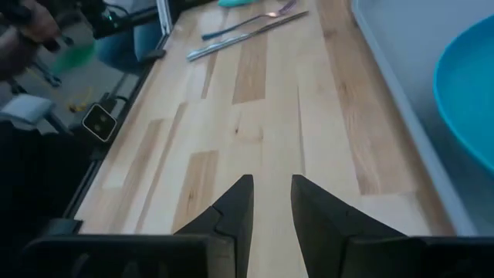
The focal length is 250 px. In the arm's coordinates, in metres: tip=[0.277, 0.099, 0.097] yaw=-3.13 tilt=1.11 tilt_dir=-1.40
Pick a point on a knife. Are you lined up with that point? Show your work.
Knife: at (217, 46)
Where the gripper would land if it went straight down: (304, 259)
Offset right in the image ≈ -0.102 m
Offset up in the image ≈ 0.361 m
Image right, in the arm's axes = (cos(yaw), sin(yaw)) = (cos(-3.13), sin(-3.13)) = (-1.000, -0.012)
Image up, in the arm's axes = (-sin(yaw), cos(yaw)) = (0.012, -1.000)
Move = offset right * image right + offset up * image up = -0.102 * (-1.000, -0.012) + 0.361 * (0.012, -1.000) = (0.106, -0.360) m
New position = tip + move = (0.277, 0.099) + (0.106, -0.360) = (0.383, -0.261) m
Distance to move = sqrt(0.106^2 + (-0.360)^2) = 0.375 m
Lined up (within 0.02 m)? 0.375 >= 0.02, so no
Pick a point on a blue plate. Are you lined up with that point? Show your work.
Blue plate: at (464, 74)
Where the gripper would land if it went straight down: (304, 259)
Offset right in the image ≈ 0.170 m
Offset up in the image ≈ 0.141 m
Image right, in the arm's axes = (cos(yaw), sin(yaw)) = (cos(-3.13), sin(-3.13)) = (-1.000, -0.012)
Image up, in the arm's axes = (-sin(yaw), cos(yaw)) = (0.012, -1.000)
Move = offset right * image right + offset up * image up = 0.170 * (-1.000, -0.012) + 0.141 * (0.012, -1.000) = (-0.168, -0.143) m
New position = tip + move = (0.277, 0.099) + (-0.168, -0.143) = (0.109, -0.044) m
Distance to move = sqrt((-0.168)^2 + (-0.143)^2) = 0.221 m
Lined up (within 0.02 m)? 0.221 >= 0.02, so no
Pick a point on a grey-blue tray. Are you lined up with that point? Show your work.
Grey-blue tray: at (409, 27)
Where the gripper would land if it went straight down: (304, 259)
Offset right in the image ≈ 0.172 m
Offset up in the image ≈ 0.262 m
Image right, in the arm's axes = (cos(yaw), sin(yaw)) = (cos(-3.13), sin(-3.13)) = (-1.000, -0.012)
Image up, in the arm's axes = (-sin(yaw), cos(yaw)) = (0.012, -1.000)
Move = offset right * image right + offset up * image up = 0.172 * (-1.000, -0.012) + 0.262 * (0.012, -1.000) = (-0.169, -0.264) m
New position = tip + move = (0.277, 0.099) + (-0.169, -0.264) = (0.108, -0.165) m
Distance to move = sqrt((-0.169)^2 + (-0.264)^2) = 0.313 m
Lined up (within 0.02 m)? 0.313 >= 0.02, so no
